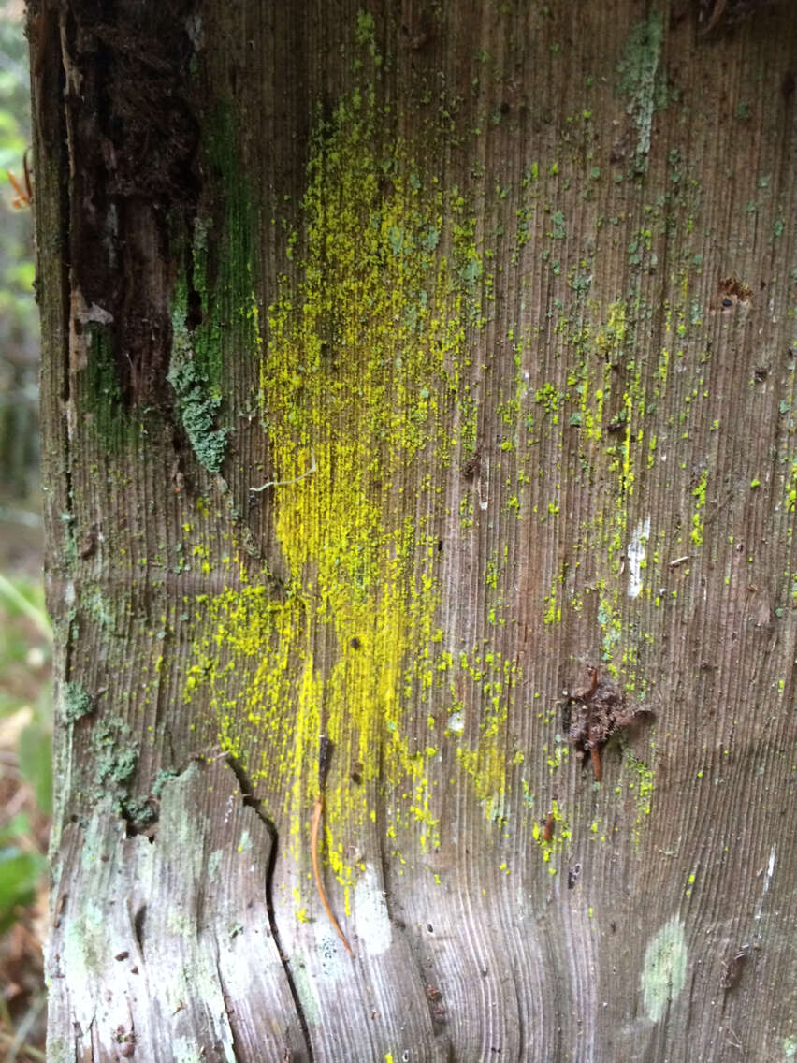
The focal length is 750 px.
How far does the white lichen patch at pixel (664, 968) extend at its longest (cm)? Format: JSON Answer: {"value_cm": 2.0}
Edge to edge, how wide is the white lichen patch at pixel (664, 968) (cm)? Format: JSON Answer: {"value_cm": 0.8}
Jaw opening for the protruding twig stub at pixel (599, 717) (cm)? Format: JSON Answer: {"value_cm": 1.6}
